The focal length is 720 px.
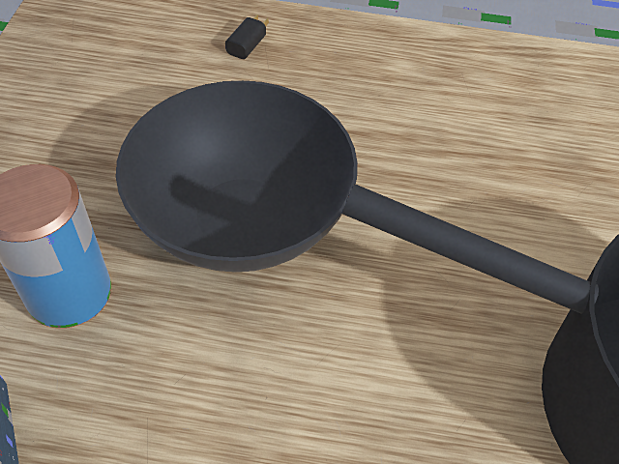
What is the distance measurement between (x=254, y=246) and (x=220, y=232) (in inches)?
1.30

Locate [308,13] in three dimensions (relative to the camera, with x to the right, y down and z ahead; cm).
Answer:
(-0.2, -24.4, 80.2)

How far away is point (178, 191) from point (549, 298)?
32.5cm

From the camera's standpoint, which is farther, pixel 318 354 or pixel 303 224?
pixel 303 224

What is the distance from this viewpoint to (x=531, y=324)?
0.57 meters

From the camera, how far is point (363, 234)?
0.62 m

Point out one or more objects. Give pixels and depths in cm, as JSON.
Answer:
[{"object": "can", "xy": [45, 244], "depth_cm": 47.3}, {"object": "bowl", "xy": [236, 174], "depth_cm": 65.2}, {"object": "plug", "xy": [246, 37], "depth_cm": 74.3}]

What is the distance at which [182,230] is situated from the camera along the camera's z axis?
608 millimetres

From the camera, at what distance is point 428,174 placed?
666 mm

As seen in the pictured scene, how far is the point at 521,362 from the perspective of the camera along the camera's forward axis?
0.55 m

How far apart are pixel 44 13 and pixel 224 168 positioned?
307mm

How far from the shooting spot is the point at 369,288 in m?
0.59

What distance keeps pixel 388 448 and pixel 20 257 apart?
0.929 feet

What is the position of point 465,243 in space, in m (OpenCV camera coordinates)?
(0.100, 0.007, 0.460)

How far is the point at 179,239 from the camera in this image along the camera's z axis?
0.59 m

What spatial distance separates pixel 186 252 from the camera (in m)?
0.52
